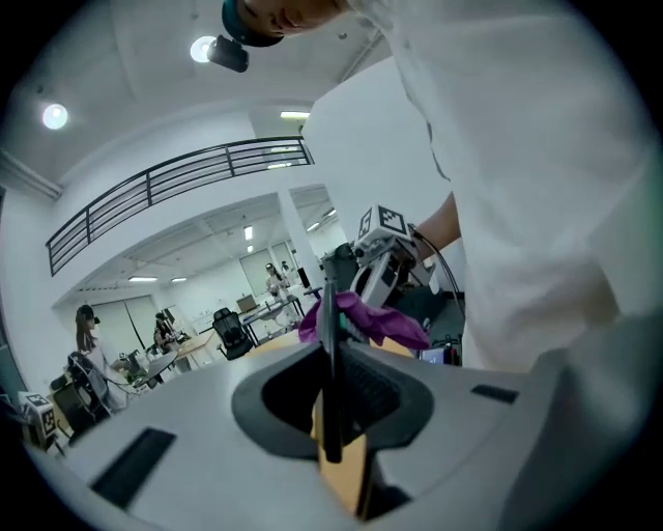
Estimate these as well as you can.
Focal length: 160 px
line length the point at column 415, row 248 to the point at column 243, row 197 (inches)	104.4
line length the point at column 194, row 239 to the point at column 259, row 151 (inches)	88.3
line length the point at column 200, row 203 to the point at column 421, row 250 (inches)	109.5
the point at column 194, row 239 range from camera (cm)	269.8
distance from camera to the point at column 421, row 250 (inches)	11.2
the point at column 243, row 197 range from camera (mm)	2182
